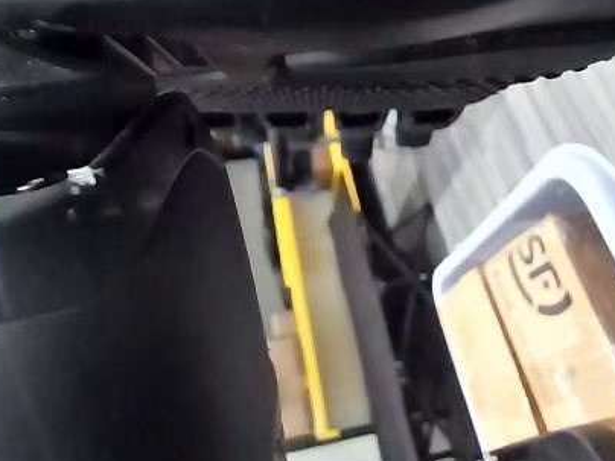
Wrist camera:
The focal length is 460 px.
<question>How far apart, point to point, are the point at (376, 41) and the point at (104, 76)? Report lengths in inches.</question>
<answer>1.4 inches.</answer>
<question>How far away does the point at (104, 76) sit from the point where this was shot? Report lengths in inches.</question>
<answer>2.3 inches.</answer>
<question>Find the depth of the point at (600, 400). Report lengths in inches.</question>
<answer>14.8 inches.</answer>
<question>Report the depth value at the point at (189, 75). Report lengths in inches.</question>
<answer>2.8 inches.</answer>
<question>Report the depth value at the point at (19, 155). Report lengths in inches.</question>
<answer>2.4 inches.</answer>
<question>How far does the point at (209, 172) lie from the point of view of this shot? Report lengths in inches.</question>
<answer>2.7 inches.</answer>
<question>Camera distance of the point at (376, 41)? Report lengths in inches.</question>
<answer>2.3 inches.</answer>
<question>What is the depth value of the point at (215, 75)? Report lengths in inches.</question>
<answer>2.8 inches.</answer>
